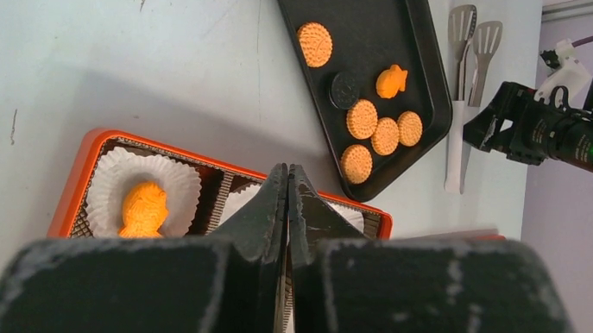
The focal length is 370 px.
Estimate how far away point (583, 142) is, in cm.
41.7
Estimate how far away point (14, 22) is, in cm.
26.0
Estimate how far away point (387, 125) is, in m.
0.479
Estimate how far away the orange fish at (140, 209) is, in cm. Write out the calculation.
True size ≈ 3.6 cm
Endpoints: (122, 207), (168, 213)
Size in the image = √((168 - 122)² + (213 - 207)²) = 46 px
Depth = focal length · true size / size in the image = 370 · 3.6 / 46 = 29.0 cm
